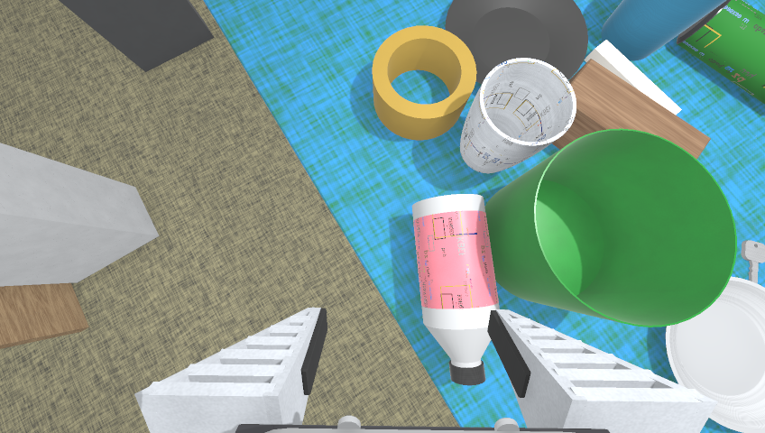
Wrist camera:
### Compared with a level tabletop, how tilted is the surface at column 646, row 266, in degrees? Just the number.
90

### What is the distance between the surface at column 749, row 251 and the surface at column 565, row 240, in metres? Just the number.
0.196

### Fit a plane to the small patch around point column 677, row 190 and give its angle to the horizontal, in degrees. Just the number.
90

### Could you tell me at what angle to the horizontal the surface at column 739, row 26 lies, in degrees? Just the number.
36

